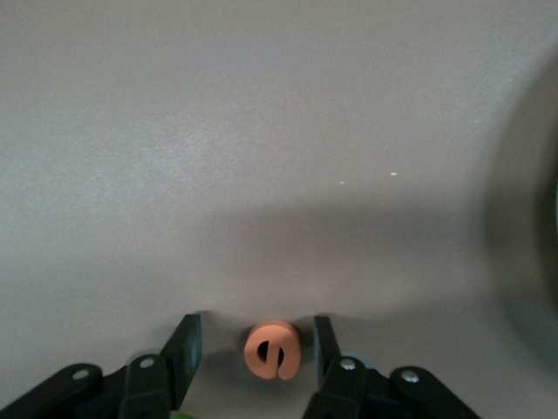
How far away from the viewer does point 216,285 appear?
158 millimetres

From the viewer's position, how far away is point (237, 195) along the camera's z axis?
156mm

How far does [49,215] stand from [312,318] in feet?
0.438

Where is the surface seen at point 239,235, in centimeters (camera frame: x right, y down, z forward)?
(-1.9, 1.1, 15.7)

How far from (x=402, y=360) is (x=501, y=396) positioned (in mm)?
50

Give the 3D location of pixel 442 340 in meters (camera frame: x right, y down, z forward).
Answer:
(0.075, 0.060, 0.157)

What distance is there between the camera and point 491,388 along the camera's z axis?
0.515 ft

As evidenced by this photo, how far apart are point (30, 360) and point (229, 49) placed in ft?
0.577

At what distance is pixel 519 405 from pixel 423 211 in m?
0.102

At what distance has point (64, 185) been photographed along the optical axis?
15.7cm

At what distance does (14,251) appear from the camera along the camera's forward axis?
6.28 inches

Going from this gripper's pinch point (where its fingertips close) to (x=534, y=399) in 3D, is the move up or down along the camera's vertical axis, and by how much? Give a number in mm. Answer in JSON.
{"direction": "down", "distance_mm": 28}

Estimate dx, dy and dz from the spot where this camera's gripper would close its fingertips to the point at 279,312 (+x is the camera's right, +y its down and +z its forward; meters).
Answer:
(0.010, -0.012, -0.006)

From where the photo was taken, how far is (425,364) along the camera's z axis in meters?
0.158

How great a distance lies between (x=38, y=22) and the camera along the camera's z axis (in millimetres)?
153

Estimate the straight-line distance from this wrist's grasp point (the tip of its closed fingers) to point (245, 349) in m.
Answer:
0.013

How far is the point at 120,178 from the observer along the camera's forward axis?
156 mm

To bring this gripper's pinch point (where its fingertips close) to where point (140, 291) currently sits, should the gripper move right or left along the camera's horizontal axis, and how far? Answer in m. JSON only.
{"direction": "left", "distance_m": 0.056}

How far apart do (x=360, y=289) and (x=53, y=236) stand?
14.7cm

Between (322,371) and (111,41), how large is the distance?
0.168 meters

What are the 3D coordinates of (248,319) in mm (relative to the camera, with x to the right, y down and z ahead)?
(-15, 51, 159)

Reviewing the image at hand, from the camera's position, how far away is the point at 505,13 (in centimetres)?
14.8
